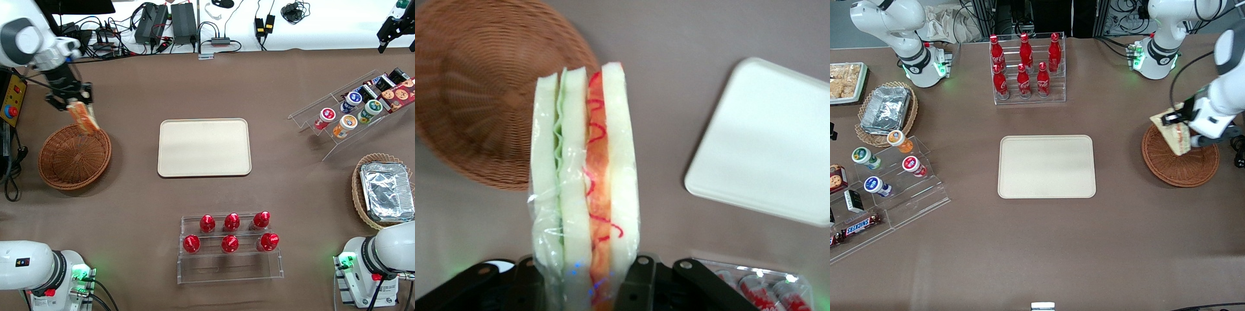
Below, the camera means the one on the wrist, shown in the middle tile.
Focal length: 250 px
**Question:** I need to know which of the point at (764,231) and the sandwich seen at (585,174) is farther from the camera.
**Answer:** point at (764,231)

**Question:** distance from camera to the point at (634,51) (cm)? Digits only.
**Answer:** 39.5

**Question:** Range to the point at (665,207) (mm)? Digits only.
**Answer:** 525

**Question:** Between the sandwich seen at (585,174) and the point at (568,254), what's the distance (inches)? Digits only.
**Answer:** 1.4

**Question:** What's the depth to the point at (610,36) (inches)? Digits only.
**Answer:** 15.1

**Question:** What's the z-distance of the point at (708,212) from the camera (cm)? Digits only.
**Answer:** 53.6

